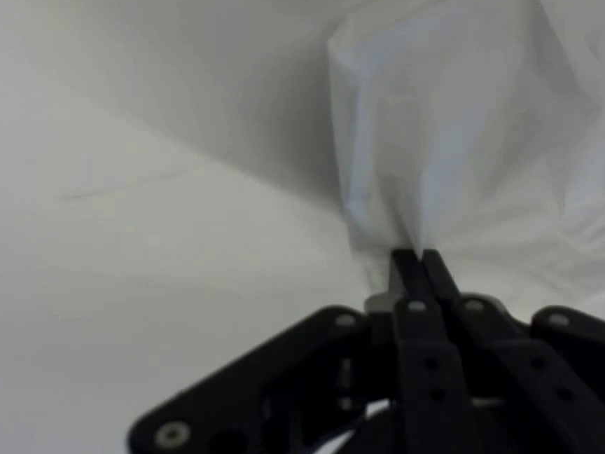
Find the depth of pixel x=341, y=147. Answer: Around 16.0 cm
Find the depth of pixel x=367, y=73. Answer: Around 14.9 cm
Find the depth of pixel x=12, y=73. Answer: Around 13.5 cm
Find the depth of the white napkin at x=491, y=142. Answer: Around 16.7 cm
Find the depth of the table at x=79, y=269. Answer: Around 16.5 cm
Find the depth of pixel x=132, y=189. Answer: Around 15.6 cm
